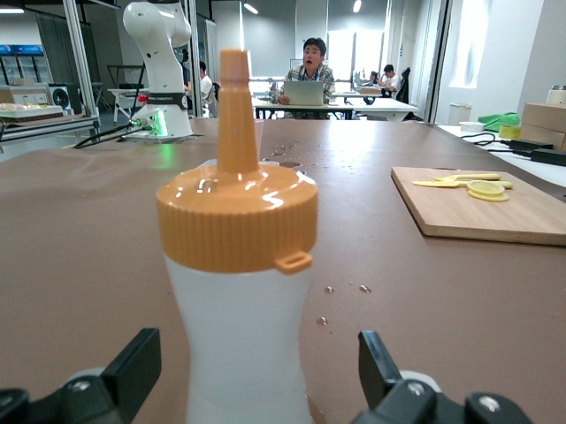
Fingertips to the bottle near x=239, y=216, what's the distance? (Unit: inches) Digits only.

4

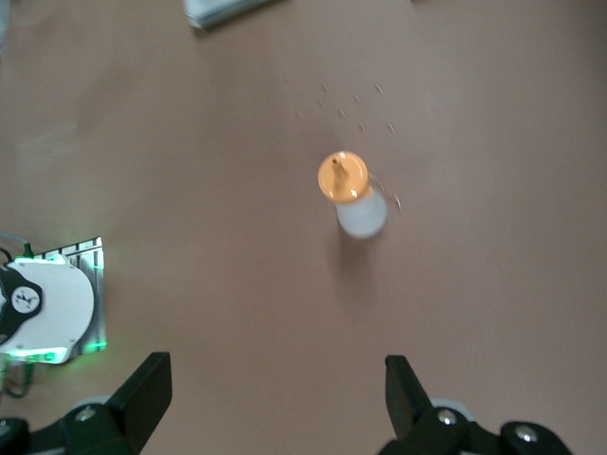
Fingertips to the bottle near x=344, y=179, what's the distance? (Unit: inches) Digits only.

9

